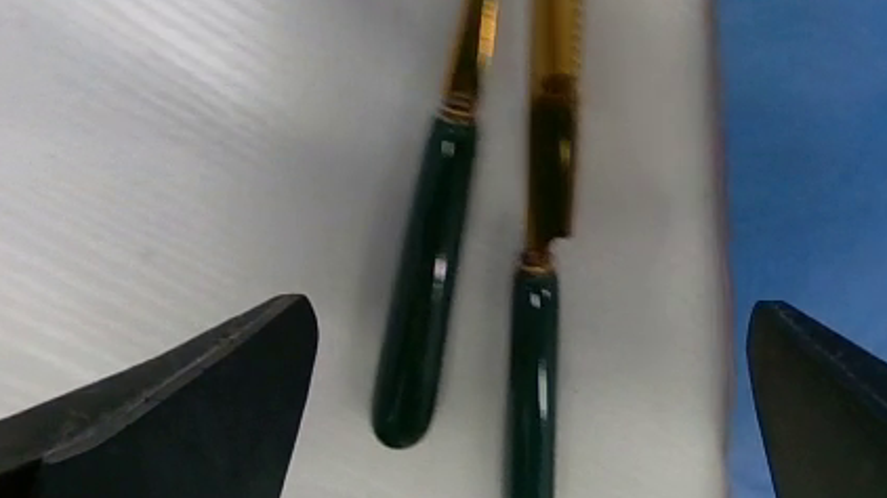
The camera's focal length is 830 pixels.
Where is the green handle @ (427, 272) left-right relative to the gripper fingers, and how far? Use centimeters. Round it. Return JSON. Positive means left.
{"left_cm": 2}

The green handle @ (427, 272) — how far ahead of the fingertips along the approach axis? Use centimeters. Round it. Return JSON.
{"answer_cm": 2}

